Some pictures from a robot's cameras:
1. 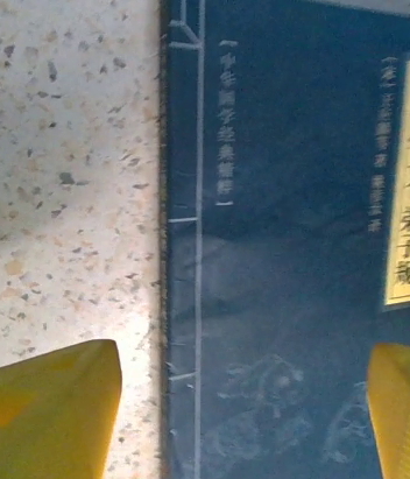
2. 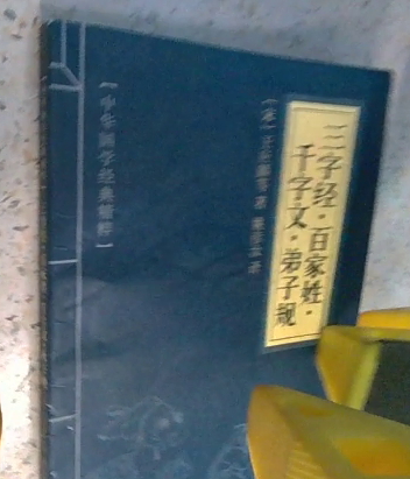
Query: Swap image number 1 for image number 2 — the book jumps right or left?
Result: left
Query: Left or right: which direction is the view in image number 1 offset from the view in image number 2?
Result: left
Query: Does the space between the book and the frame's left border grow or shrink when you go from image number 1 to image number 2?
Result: shrink
